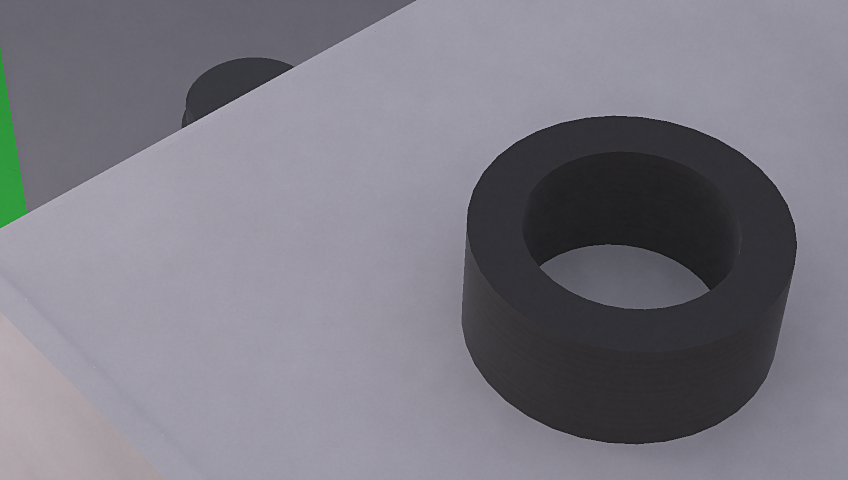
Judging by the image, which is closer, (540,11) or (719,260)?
(719,260)

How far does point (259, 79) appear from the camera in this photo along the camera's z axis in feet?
4.238

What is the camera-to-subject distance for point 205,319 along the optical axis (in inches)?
29.46

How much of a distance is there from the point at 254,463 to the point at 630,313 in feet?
0.447

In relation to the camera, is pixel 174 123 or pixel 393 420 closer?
pixel 393 420

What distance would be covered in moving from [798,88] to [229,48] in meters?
0.747

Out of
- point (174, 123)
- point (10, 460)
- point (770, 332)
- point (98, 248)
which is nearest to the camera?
point (770, 332)

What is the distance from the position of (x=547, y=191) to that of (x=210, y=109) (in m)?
0.560

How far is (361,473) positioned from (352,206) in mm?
127

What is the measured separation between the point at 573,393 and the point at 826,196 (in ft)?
0.524

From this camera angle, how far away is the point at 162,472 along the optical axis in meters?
0.699

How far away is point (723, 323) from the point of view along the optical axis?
0.689m

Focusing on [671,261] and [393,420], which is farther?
[671,261]

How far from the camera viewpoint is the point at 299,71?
84.3 cm

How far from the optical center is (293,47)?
152.8 centimetres

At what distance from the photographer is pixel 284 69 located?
1299 millimetres

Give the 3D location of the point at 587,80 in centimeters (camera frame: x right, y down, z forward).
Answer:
(6.6, -6.5, 84.3)

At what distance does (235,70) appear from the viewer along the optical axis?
1.297m

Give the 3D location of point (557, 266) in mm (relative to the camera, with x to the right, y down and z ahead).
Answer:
(49, 10, 771)

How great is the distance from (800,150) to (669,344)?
167mm

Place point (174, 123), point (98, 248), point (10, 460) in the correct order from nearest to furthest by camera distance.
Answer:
point (98, 248) → point (10, 460) → point (174, 123)

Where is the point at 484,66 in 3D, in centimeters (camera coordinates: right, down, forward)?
(2.5, -7.1, 84.8)

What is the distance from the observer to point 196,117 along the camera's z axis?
1.266 meters
